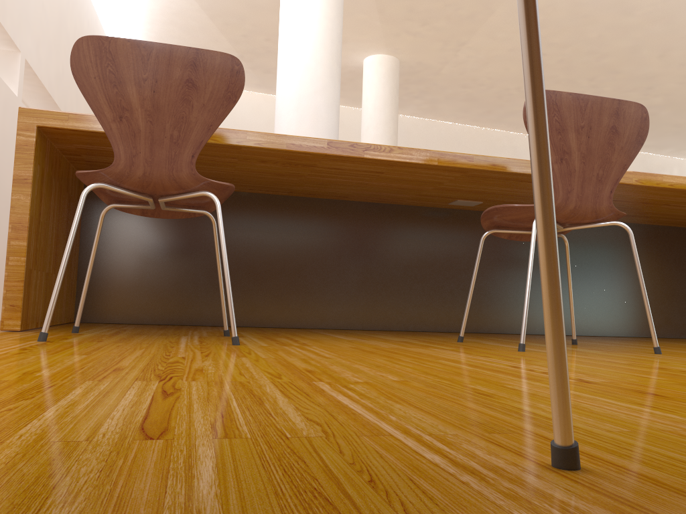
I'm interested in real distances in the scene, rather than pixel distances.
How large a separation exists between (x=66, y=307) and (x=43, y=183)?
58cm

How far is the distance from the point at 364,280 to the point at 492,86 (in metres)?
5.77

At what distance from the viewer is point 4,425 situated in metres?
0.44

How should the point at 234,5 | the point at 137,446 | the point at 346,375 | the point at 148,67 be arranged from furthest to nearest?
the point at 234,5, the point at 148,67, the point at 346,375, the point at 137,446

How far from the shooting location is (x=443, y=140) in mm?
8809

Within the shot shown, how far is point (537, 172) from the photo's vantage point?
0.36 metres

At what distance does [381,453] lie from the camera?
39cm

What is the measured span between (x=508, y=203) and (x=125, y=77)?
167cm

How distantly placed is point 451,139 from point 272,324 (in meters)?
6.97

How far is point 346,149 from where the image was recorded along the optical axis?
6.00ft

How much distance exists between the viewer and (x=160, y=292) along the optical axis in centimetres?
236

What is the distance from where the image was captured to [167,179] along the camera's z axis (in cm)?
140

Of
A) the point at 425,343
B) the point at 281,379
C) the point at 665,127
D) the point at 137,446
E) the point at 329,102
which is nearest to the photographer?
the point at 137,446

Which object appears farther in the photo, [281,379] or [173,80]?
[173,80]

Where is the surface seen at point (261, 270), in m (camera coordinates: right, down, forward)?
(-0.34, 0.05, 2.46)

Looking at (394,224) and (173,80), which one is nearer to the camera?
(173,80)

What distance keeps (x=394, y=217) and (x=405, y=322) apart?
0.46 meters

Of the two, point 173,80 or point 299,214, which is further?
point 299,214

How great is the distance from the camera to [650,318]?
1.61m

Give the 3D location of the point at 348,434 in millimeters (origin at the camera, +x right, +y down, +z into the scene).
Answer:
(4, 134, 446)

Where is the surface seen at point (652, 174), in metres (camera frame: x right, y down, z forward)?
(1.09, -0.29, 2.10)

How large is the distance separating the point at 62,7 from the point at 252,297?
3.11 meters

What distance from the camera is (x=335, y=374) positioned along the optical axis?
84 cm
